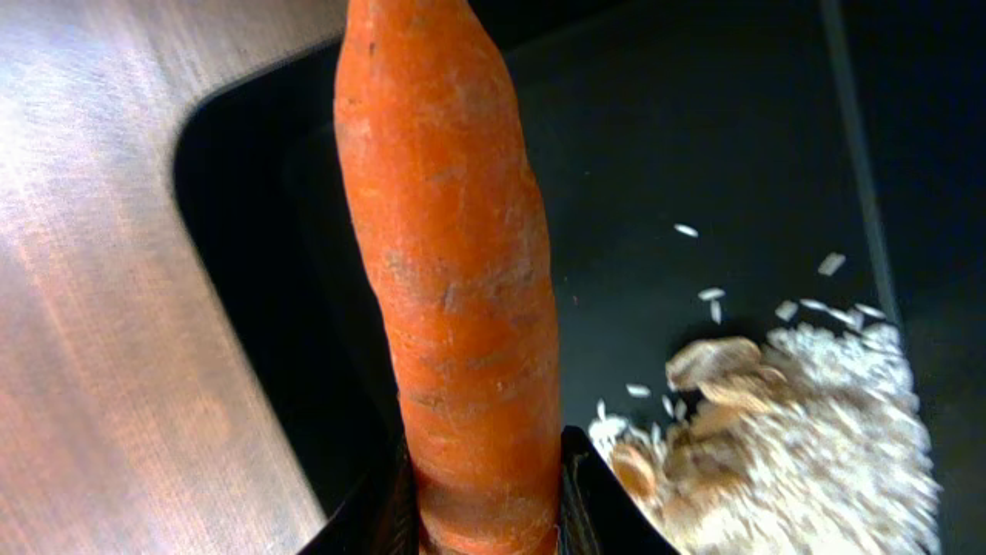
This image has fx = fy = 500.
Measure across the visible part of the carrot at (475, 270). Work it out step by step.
True size ≈ 2.6 cm
Edges: (377, 292), (548, 255)
Size in the image = √((548 - 377)² + (292 - 255)²) = 175 px
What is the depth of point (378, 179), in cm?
6.4
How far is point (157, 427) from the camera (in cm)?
19.7
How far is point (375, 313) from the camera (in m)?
0.17
